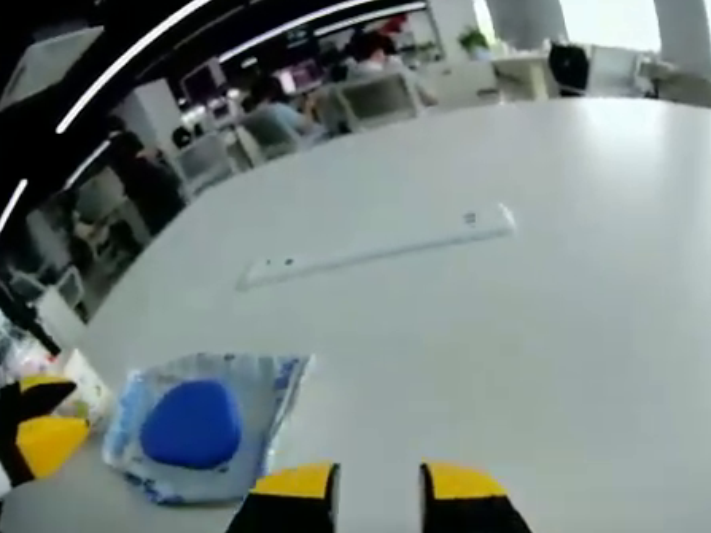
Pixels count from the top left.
* **the pouch near (191,424) distance from the power strip near (374,245) (m):** 0.23
* **dist point (194,501) to point (123,517) (m):** 0.10
* **camera depth of point (594,164) (m):** 0.35
* **range to the power strip near (374,245) (m):** 0.34
